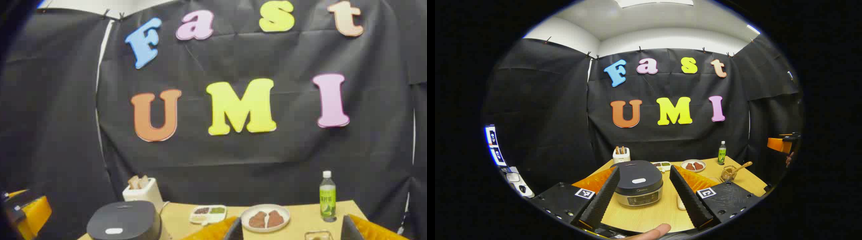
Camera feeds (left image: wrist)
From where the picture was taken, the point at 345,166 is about 31.9 inches away.
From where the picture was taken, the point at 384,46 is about 29.5 inches away.
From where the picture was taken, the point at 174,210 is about 34.7 inches away.
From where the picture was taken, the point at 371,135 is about 30.2 inches away.
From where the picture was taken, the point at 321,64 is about 35.9 inches away.
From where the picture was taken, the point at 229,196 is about 39.7 inches away.
